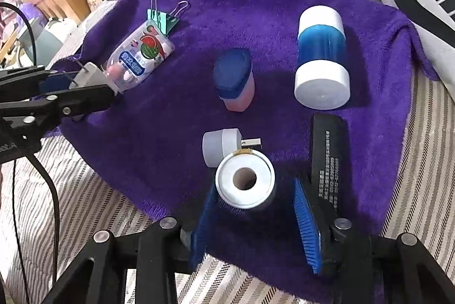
gripper opening for the small white cap at pixel [321, 83]	3.3 cm
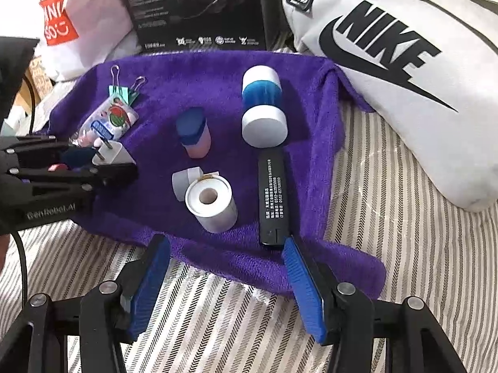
gripper opening for the white paper roll at pixel [209, 197]	2.7 cm
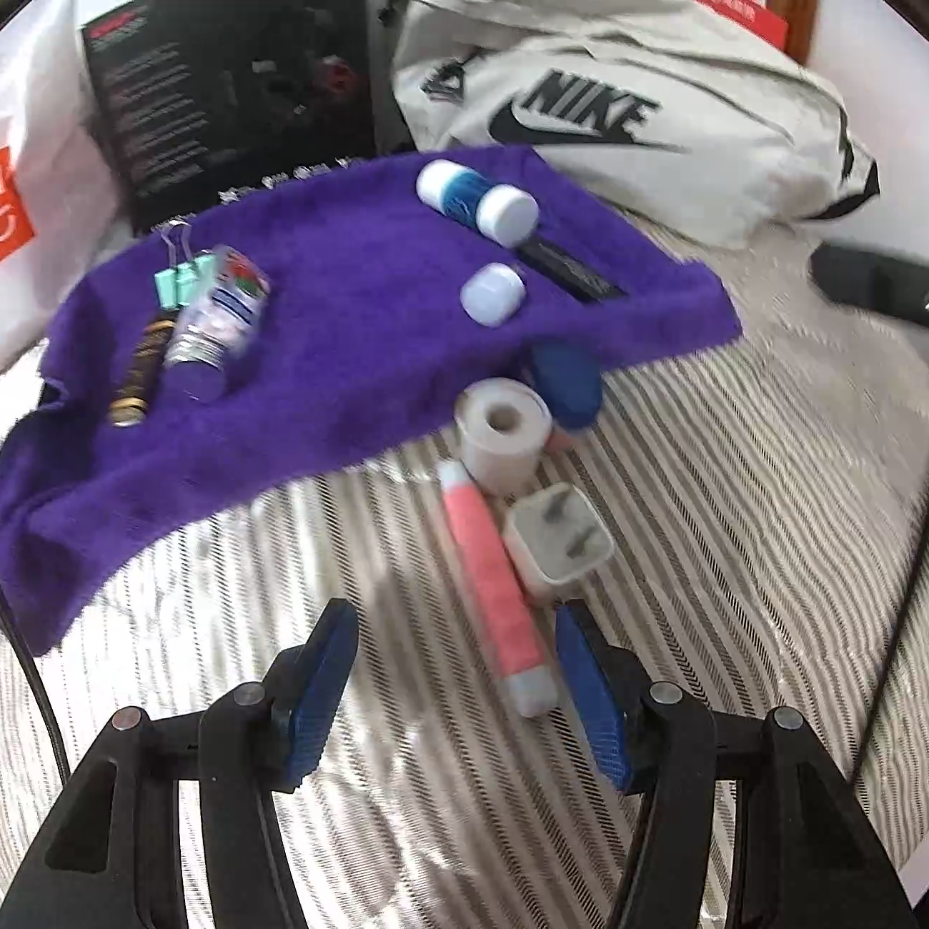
gripper opening for the pink tube	1.3 cm
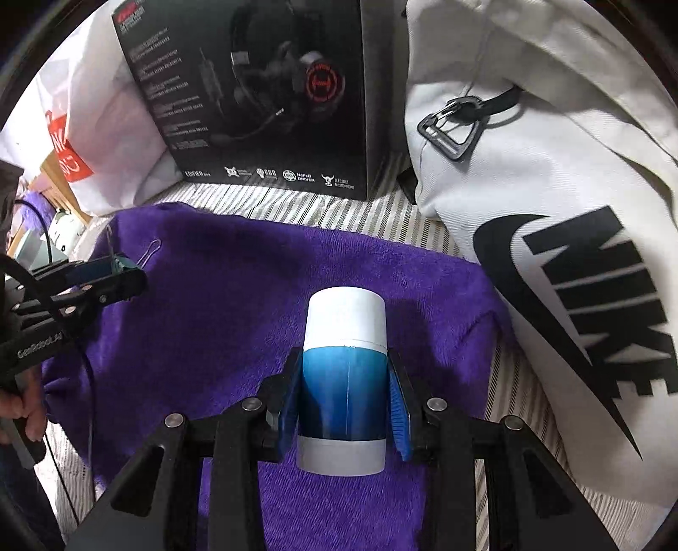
gripper opening for the blue-and-white cylinder	3.2 cm
